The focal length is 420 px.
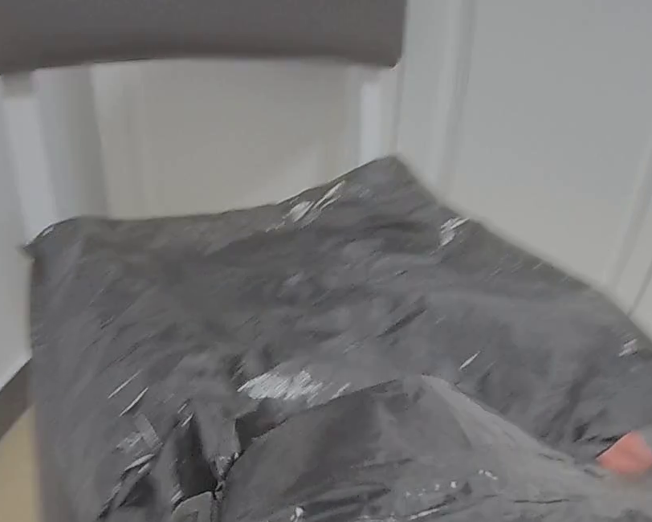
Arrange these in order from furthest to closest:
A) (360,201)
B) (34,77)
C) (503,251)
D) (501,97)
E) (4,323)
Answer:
(4,323) → (501,97) → (360,201) → (503,251) → (34,77)

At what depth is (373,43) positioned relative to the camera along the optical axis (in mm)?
391

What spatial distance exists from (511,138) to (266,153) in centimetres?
29.9

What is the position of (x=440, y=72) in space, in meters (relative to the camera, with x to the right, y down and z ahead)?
(0.136, -0.212, 0.462)

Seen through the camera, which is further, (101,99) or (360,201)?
(101,99)

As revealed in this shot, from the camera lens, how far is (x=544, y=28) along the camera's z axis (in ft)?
1.402

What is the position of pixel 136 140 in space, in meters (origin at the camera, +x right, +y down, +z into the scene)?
(-0.252, -0.170, 0.522)

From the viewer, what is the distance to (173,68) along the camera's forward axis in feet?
1.572

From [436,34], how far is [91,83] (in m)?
0.440

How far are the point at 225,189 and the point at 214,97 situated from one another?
0.122 meters

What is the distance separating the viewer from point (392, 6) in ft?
1.270

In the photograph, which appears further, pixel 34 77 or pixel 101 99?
pixel 101 99

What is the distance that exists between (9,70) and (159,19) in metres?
0.110

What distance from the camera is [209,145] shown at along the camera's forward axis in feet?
1.705

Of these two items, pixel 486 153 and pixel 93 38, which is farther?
pixel 486 153

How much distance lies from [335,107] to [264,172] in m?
0.121

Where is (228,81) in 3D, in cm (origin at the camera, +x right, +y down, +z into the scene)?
(-11.1, -22.2, 48.2)

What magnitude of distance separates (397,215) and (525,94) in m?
0.243

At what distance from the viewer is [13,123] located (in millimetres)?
240

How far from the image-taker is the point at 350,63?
38.7cm

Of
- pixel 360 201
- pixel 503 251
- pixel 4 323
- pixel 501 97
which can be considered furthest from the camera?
pixel 4 323

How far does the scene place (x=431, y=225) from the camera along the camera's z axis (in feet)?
1.211

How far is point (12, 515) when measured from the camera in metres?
0.460
